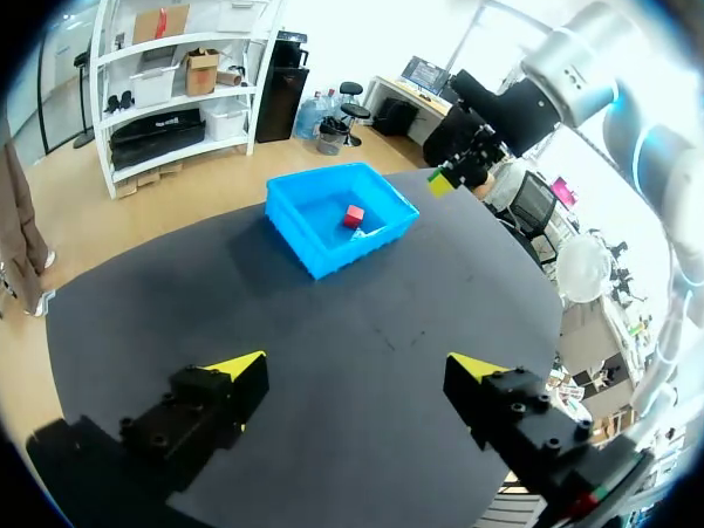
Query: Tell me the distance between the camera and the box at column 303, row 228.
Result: About 32.2 centimeters
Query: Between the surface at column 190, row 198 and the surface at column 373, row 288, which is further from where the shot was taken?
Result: The surface at column 190, row 198
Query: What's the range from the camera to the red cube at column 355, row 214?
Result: About 43.0 centimeters
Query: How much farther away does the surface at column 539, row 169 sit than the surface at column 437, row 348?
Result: About 167.9 centimeters
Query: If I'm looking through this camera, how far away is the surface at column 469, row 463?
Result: About 25.0 centimeters
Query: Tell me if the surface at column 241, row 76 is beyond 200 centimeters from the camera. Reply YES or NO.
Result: NO
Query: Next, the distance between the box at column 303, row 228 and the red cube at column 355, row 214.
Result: About 13.5 centimeters
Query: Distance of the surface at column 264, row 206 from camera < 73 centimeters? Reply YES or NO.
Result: YES
